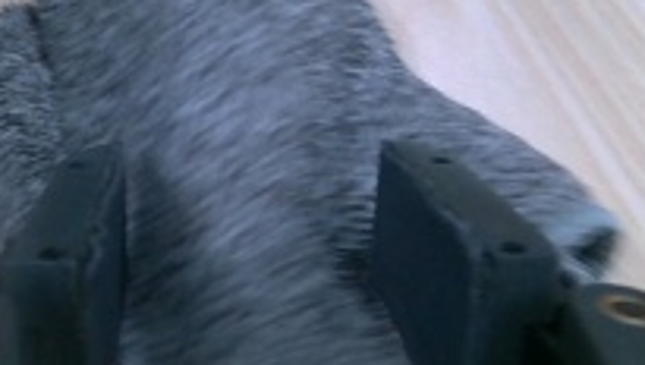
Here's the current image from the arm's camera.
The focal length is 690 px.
Along the camera's viewing axis, the spot at pixel (240, 80) is 0.10 m out.
Of the spot at pixel (143, 234) and the spot at pixel (495, 335), nearest the camera position is the spot at pixel (495, 335).
The spot at pixel (240, 80) and the spot at pixel (143, 234) are 0.03 m apart.
The spot at pixel (246, 193) sits 0.09 m from the camera.
